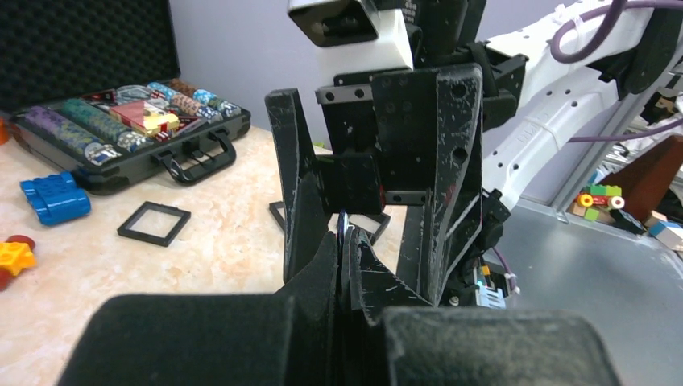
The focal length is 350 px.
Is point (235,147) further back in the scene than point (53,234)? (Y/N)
Y
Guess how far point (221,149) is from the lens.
66.7 cm
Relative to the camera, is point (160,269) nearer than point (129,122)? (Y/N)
Y
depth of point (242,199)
58.1 cm
